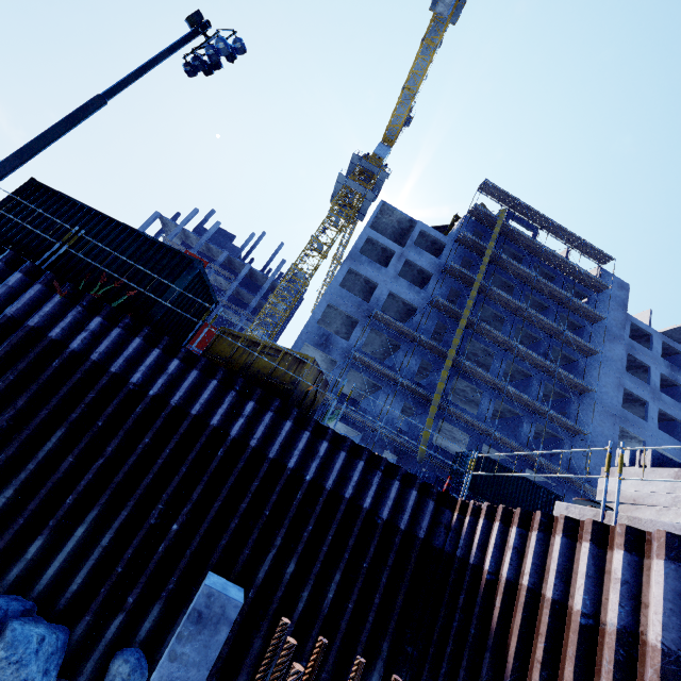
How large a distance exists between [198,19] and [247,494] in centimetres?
1662

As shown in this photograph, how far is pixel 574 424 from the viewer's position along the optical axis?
29.4 metres

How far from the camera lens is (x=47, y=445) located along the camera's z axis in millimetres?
6809

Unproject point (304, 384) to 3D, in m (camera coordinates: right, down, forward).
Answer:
(-1.01, 1.25, 9.63)

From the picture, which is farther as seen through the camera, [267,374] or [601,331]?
[601,331]

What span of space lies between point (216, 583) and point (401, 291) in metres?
26.8

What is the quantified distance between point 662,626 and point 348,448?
564 cm

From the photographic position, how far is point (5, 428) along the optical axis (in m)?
6.78

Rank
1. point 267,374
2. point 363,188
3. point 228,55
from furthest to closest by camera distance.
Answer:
1. point 363,188
2. point 228,55
3. point 267,374

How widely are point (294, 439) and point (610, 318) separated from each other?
3952cm

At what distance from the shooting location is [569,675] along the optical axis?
4.41m

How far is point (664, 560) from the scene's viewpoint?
13.6 feet

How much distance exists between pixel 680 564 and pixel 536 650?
2384mm

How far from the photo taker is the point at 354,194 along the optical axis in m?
46.6

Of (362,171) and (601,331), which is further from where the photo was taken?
(362,171)

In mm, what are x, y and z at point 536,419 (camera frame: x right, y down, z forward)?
(16495, 6661, 28609)

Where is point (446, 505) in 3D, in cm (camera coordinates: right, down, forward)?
(262, 409, 842)

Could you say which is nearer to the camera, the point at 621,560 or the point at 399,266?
the point at 621,560

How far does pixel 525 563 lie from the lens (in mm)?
6016

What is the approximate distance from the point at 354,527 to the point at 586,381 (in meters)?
32.5

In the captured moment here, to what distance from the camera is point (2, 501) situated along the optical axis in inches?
250

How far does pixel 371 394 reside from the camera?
1191 inches

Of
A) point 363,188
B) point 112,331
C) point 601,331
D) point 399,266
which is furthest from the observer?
point 363,188
